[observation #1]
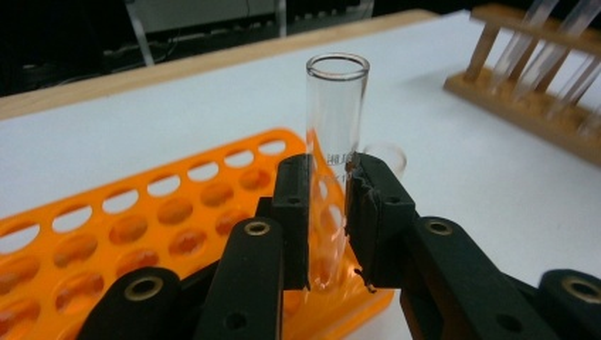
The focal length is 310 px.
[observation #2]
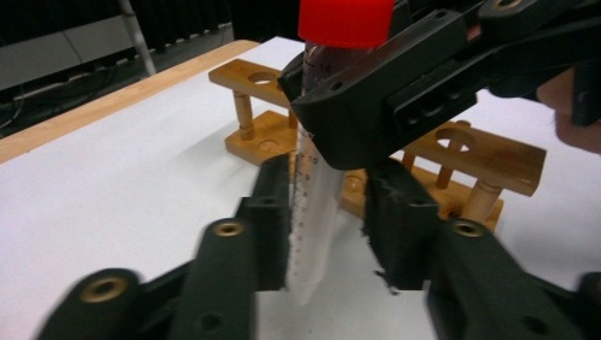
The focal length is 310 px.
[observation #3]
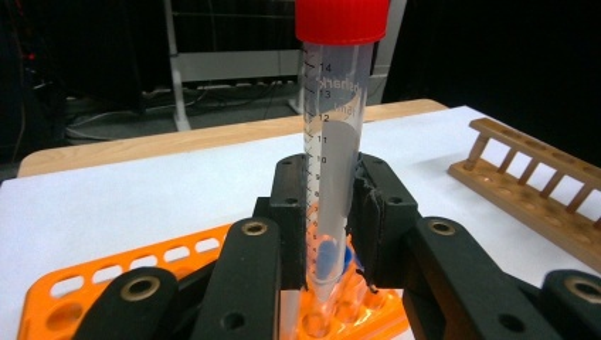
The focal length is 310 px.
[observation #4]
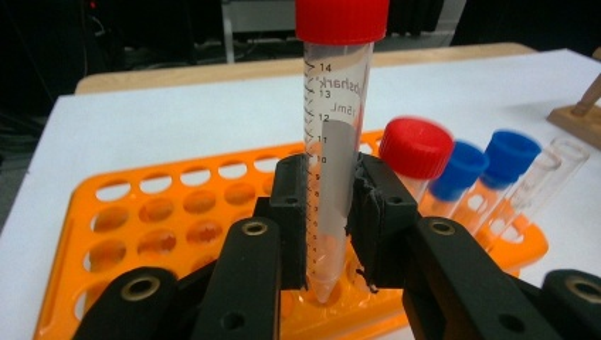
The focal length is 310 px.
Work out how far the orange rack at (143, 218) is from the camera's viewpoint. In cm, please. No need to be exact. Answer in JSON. {"value_cm": 17}
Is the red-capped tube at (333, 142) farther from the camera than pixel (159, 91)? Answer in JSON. {"value": false}
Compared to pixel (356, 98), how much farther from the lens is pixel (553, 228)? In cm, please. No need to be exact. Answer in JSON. {"value_cm": 17}
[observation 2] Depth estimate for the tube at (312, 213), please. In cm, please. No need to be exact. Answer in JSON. {"value_cm": 14}
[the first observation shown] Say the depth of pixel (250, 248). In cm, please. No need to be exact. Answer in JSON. {"value_cm": 6}
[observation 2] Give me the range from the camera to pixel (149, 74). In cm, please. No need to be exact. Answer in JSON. {"value_cm": 166}
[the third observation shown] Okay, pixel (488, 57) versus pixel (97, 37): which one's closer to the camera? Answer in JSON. {"value": "pixel (488, 57)"}
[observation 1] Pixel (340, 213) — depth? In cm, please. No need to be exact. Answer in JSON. {"value_cm": 9}
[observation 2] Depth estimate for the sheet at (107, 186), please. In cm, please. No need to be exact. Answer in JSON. {"value_cm": 28}
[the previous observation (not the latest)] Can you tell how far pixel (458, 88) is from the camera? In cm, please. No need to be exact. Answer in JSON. {"value_cm": 130}
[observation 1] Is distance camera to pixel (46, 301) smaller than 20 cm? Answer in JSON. {"value": true}
